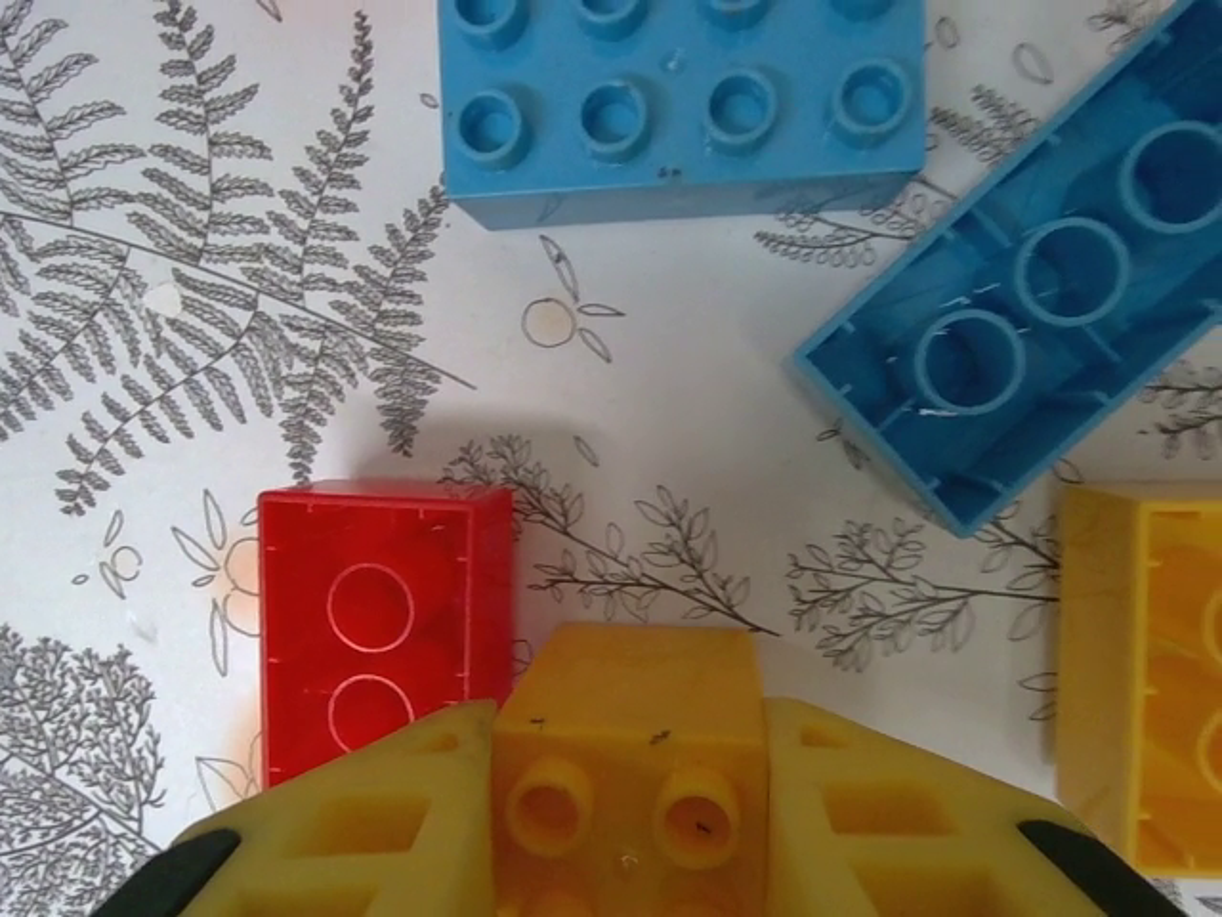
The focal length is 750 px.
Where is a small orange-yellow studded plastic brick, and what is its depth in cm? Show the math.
Location: (631, 767)
Opposite edges: (493, 769), (768, 769)
Size in pixels = 768 − 493 = 275 px
Physical size ≈ 2.9 cm
Distance = focal length × physical size ÷ size in pixels = 750 × 2.9 ÷ 275 = 7.9 cm
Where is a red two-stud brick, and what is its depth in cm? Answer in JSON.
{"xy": [384, 619], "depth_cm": 10.4}
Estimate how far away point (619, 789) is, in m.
0.077
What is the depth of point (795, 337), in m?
0.116
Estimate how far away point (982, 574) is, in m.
0.115
